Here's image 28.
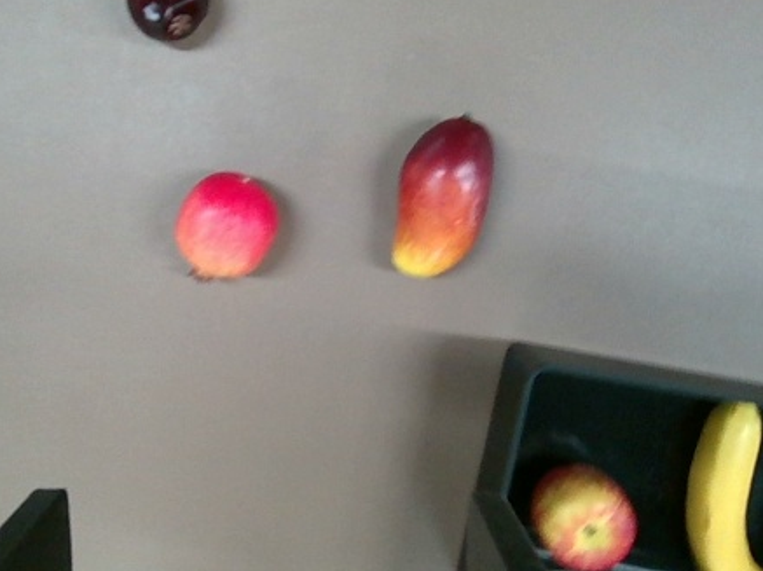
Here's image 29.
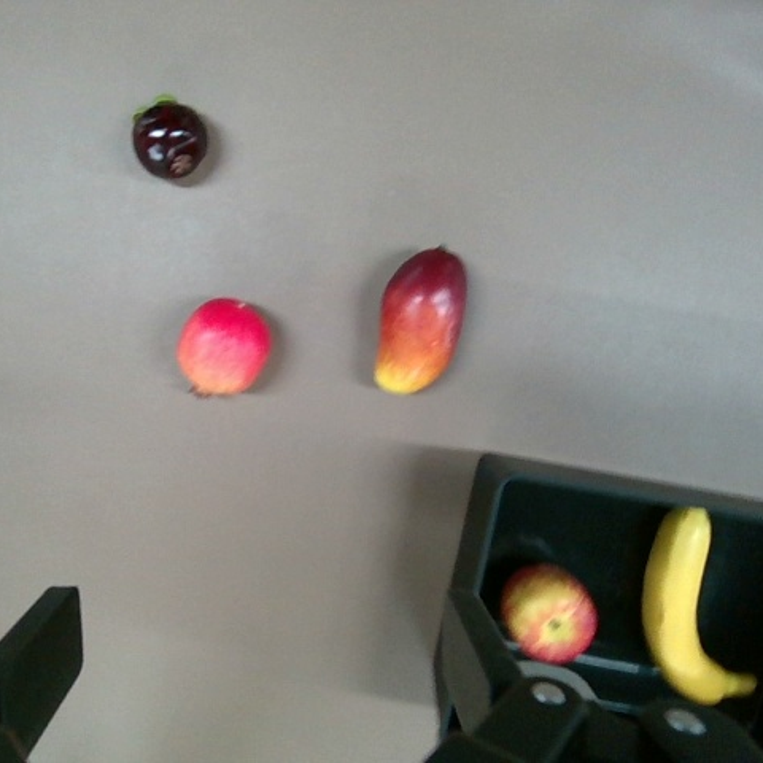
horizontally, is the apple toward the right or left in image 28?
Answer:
right
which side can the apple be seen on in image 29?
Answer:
right
